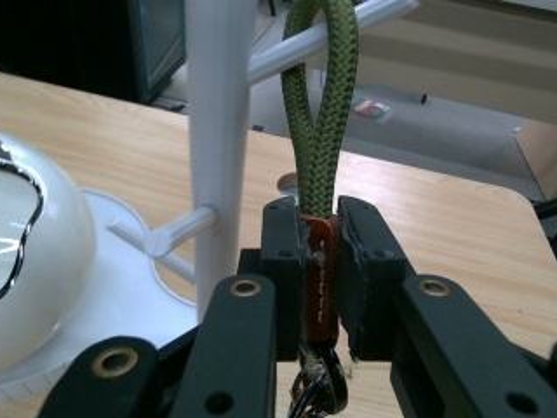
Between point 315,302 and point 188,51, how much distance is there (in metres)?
0.080

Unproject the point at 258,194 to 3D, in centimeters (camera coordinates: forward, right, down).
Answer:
(36.8, -1.9, -1.4)

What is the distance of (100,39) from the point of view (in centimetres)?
128.0

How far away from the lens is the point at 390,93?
2.181 m

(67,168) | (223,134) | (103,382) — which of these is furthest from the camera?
(67,168)

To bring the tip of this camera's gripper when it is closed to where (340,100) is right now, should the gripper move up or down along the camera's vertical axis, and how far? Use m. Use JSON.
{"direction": "up", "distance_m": 0.032}

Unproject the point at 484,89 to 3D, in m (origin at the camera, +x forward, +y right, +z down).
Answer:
(1.386, 0.769, -0.445)

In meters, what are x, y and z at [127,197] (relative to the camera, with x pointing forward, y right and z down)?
(0.344, -0.136, -0.010)

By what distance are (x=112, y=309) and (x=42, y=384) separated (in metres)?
0.053

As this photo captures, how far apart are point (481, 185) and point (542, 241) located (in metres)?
0.088

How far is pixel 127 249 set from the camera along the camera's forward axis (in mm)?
283

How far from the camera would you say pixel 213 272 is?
0.169 meters

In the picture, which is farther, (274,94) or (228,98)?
(274,94)

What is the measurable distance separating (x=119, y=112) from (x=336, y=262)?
1.399ft

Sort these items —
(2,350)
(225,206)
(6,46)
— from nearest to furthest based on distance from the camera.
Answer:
(225,206) → (2,350) → (6,46)

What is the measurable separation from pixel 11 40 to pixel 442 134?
5.952 feet

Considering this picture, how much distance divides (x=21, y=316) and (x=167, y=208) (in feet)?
0.578

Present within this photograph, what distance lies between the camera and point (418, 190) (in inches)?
15.96

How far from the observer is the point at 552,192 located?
5.183 ft

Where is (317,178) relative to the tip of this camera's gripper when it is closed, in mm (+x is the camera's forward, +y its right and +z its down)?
(-18, -1, -14)

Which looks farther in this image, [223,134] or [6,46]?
[6,46]

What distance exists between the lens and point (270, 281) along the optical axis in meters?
0.077

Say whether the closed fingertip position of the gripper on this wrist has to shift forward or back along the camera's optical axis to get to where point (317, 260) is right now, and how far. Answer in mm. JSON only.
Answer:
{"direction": "back", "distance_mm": 19}

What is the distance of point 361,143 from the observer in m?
1.731

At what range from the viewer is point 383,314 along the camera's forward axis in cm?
7.8

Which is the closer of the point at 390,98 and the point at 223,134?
the point at 223,134

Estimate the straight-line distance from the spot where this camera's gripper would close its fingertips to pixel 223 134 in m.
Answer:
0.044
